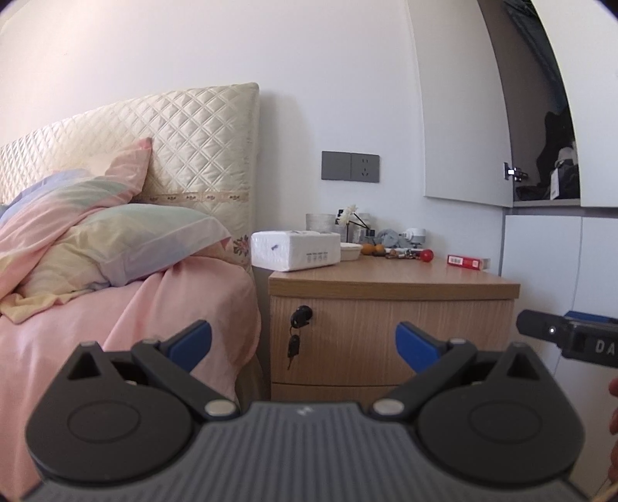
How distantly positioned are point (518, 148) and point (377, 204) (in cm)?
58.3

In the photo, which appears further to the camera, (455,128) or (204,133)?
(455,128)

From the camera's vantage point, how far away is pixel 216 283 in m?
0.472

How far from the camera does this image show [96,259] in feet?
0.988

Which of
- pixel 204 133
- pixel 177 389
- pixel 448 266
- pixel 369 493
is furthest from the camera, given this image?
pixel 204 133

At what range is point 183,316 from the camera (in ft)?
1.029

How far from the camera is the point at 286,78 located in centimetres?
75.3

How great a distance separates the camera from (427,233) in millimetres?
813

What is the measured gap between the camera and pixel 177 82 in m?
0.744

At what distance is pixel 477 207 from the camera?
79.8 cm

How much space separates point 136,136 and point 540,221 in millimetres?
1173

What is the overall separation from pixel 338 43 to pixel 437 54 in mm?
339

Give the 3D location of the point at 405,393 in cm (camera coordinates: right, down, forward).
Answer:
(2.5, 3.5, 6.4)

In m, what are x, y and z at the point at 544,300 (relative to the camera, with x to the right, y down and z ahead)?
(0.662, 0.121, 0.587)

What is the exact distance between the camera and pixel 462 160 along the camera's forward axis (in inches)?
29.88

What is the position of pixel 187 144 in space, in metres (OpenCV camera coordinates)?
(-0.306, -0.288, 0.650)

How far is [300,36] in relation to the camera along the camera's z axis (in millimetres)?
728

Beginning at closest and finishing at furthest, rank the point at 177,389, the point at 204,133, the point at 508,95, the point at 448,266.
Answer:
the point at 177,389
the point at 448,266
the point at 204,133
the point at 508,95

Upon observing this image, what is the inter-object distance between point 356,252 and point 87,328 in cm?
50.7

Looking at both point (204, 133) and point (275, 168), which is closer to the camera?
point (204, 133)

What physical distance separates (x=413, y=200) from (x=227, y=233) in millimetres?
557

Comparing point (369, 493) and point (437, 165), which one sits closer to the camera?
point (369, 493)

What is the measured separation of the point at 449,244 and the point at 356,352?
592mm
